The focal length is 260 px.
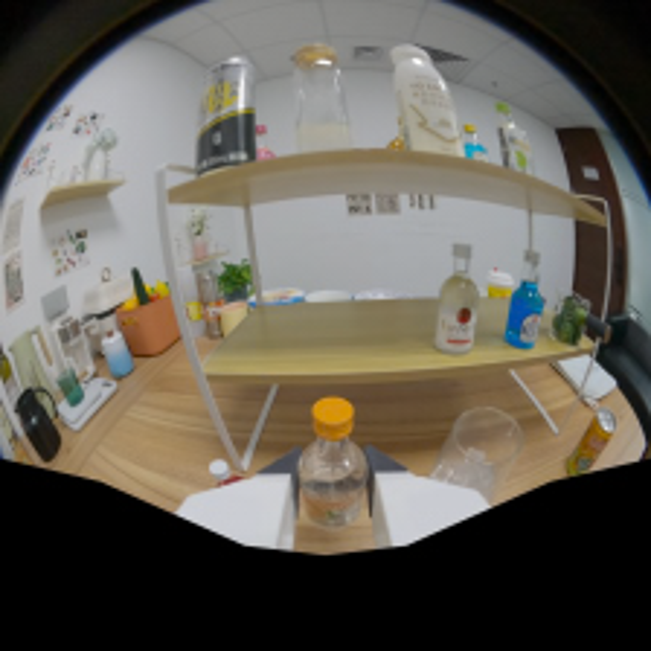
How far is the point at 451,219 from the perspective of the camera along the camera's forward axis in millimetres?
1727

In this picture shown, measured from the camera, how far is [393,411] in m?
0.37

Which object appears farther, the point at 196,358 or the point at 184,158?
the point at 184,158

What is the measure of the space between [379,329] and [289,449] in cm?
20.1

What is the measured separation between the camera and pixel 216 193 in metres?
0.18

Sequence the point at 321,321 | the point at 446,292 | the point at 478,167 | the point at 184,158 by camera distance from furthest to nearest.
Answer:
1. the point at 184,158
2. the point at 321,321
3. the point at 446,292
4. the point at 478,167

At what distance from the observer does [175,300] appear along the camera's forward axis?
7.32 inches

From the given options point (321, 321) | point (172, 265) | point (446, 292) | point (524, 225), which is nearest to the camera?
point (172, 265)

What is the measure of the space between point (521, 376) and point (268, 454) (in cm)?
48.5

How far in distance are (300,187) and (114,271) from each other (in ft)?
3.24

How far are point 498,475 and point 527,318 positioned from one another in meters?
0.15

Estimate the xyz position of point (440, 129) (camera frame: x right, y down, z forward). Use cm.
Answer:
(8.7, -15.1, 13.1)

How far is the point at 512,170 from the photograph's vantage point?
0.12m

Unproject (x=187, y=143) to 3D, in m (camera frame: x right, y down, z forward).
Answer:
(-0.861, -1.146, 1.071)

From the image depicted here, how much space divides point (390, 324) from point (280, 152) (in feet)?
6.49

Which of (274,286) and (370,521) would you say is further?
(274,286)

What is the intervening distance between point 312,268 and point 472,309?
187.2cm

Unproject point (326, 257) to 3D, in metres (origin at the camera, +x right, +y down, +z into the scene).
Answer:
(0.010, -0.552, 1.948)

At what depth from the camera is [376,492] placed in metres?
0.08

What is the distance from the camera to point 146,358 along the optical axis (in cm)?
59.2

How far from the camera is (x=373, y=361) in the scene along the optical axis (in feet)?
0.71

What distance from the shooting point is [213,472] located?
0.18 metres

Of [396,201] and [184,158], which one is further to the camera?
[396,201]
